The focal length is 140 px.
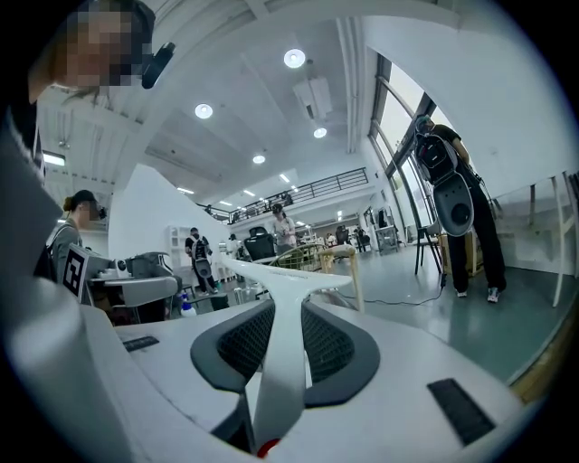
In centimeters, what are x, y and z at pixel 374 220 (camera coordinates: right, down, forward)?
(333.8, -38.9, 484.0)

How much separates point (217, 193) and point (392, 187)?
8.90 m

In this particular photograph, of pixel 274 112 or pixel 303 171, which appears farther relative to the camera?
pixel 303 171

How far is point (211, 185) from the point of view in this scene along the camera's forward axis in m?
7.00

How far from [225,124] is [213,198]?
5.00 metres

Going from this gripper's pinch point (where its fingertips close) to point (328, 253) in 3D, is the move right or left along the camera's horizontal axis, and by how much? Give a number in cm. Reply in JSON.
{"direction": "right", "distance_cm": 24.0}

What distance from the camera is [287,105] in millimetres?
3703

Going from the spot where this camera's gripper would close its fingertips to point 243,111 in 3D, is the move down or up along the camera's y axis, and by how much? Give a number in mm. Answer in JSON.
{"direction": "up", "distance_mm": 4148}

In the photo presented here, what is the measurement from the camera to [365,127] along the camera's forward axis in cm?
399.7

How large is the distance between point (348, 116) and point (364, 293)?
5292 mm

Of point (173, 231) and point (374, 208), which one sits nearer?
point (173, 231)

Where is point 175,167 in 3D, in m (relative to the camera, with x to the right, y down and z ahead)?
(-5.255, -2.879, 4.868)

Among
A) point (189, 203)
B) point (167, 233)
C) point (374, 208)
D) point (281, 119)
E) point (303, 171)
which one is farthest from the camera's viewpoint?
point (303, 171)

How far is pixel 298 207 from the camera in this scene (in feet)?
20.72

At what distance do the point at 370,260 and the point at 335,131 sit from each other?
5175mm

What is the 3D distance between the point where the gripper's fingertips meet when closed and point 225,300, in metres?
0.25

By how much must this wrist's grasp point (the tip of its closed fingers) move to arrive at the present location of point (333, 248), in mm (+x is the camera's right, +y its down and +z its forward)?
(259, 53, 661)

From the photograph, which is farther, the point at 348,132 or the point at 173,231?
the point at 348,132

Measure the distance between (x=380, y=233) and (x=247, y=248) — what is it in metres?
4.09

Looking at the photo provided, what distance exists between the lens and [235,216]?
7.63 meters

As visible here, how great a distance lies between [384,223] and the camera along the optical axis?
4.27 meters

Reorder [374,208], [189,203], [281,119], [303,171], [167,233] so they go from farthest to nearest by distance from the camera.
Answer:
[303,171], [374,208], [281,119], [189,203], [167,233]

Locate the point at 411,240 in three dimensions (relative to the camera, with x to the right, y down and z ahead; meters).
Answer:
(4.071, 0.337, 3.683)

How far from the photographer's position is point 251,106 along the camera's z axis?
140.07 inches

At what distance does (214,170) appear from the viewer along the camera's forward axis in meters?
6.18

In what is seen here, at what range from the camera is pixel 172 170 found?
4908 mm

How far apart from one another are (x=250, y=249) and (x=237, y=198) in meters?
6.75
